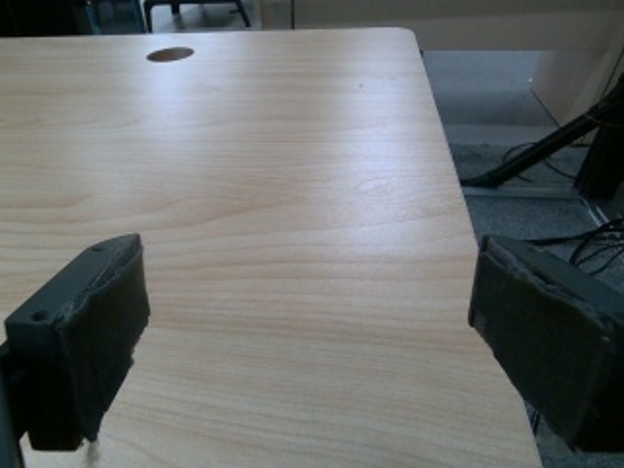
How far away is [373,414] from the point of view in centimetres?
13.3

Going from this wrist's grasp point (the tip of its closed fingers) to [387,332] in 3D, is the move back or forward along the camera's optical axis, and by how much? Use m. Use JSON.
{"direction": "forward", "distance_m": 0.045}

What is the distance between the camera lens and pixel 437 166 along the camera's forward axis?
248 millimetres

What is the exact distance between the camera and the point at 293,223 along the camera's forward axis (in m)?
0.208

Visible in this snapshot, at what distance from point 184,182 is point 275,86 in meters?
0.155

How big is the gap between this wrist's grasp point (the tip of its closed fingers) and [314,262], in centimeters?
7.4

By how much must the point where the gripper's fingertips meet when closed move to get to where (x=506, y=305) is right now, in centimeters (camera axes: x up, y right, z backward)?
(-0.8, 3.9, 2.6)

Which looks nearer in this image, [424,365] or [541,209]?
[424,365]

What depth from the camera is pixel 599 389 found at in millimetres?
67

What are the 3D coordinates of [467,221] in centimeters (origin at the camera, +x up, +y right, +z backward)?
(0.6, 7.3, -20.9)

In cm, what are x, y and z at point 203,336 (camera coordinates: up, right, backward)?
(-3.8, -4.0, -15.5)

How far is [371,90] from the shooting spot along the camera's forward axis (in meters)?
0.341

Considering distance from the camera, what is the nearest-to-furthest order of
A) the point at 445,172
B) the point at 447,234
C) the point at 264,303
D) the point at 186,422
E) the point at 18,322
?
the point at 18,322
the point at 186,422
the point at 264,303
the point at 447,234
the point at 445,172

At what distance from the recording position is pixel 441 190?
9.04 inches

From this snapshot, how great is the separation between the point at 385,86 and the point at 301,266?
21.9 cm

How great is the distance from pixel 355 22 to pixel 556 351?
1.233 meters

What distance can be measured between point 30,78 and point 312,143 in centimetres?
31.3

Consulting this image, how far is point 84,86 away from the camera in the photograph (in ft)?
1.209

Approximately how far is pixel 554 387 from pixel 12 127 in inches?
14.49

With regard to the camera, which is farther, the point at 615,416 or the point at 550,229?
the point at 550,229

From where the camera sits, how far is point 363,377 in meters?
0.143

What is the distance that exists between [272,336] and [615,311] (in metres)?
0.110

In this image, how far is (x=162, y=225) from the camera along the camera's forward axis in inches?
8.16

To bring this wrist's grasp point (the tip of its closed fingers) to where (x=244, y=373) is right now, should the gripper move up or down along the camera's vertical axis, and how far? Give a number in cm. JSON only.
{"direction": "down", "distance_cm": 4.1}

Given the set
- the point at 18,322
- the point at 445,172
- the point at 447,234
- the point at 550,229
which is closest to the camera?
the point at 18,322

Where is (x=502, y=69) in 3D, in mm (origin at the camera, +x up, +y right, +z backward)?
(812, 931, -2167)

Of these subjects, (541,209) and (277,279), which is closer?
(277,279)
